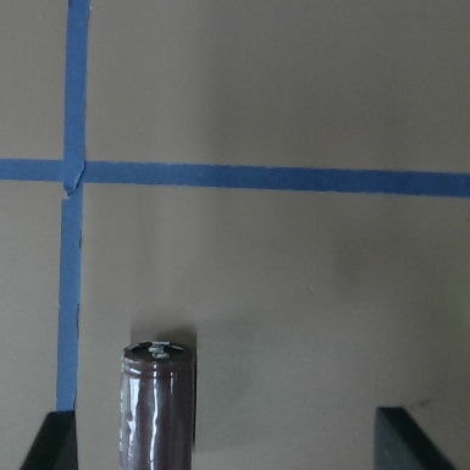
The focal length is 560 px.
Prompt: How far is the capacitor seen at (156, 380) displaced sideways from the gripper fingers?
Response: left: 2.1 cm

Prompt: Along the gripper's axis, how far is the capacitor seen at (156, 380) ahead of the jaws?
Response: 6.4 cm

